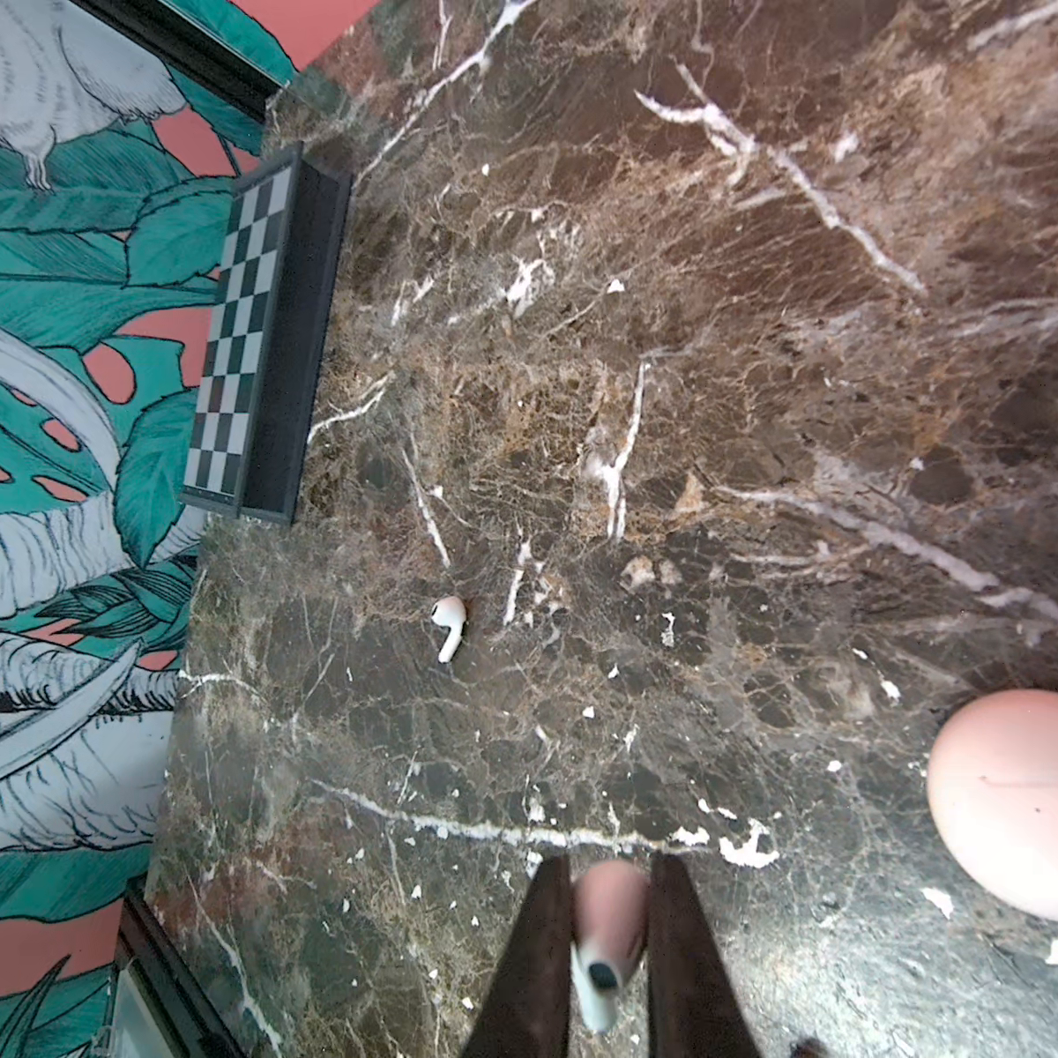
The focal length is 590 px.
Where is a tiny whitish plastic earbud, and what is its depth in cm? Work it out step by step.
Location: (448, 611)
Edge pixels: (448, 596), (448, 662)
Size in pixels = 662 - 596 = 66 px
Real size ≈ 3.3 cm
Depth = focal length · real size / size in pixels = 590 · 3.3 / 66 = 29.5 cm
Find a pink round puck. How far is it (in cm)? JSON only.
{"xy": [1047, 787], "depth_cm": 13.9}
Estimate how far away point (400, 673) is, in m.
0.34
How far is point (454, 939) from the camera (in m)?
0.28
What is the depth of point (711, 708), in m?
0.22
